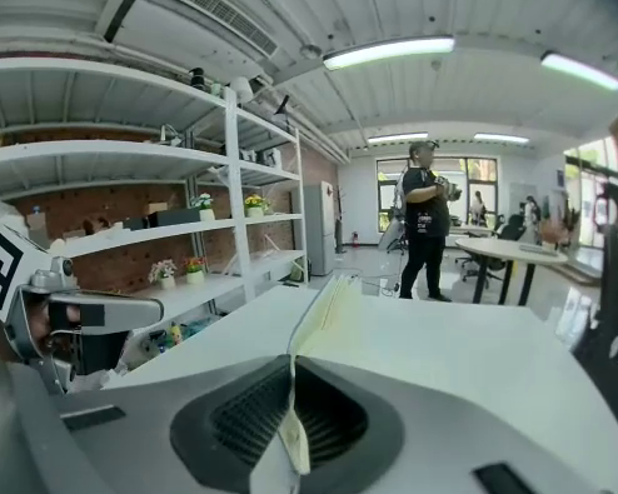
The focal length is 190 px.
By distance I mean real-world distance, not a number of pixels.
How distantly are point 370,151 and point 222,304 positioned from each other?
5180 millimetres

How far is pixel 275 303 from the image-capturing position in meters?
0.529

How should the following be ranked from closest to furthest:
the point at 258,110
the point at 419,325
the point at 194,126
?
1. the point at 419,325
2. the point at 194,126
3. the point at 258,110

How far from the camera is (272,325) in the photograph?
408 millimetres

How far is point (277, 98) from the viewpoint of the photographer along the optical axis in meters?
2.019

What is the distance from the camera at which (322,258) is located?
2952mm

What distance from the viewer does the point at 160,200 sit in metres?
1.255

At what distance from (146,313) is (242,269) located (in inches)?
46.29

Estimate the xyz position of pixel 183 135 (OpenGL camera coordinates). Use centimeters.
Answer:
(-106.5, 100.0, -132.9)

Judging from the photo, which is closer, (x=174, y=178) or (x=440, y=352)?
(x=440, y=352)

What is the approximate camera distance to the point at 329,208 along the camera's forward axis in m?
3.075

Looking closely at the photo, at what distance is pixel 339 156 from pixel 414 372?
5.131 m

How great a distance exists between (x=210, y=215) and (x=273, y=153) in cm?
91.4

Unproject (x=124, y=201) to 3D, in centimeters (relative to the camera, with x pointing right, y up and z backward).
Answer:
(-131.4, 36.2, -99.6)

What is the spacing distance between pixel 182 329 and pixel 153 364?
3.795 ft

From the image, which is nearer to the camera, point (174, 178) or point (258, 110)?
point (174, 178)

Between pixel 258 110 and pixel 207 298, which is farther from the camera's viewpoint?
pixel 258 110

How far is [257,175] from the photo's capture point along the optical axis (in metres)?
1.751

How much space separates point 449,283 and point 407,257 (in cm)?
160.9

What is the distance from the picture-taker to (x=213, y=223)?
3.460ft

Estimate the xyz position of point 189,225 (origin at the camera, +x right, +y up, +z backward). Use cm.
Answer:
(-64.0, 12.6, -90.4)

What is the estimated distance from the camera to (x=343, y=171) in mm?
5252

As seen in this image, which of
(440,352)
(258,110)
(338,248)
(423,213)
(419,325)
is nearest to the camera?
(440,352)
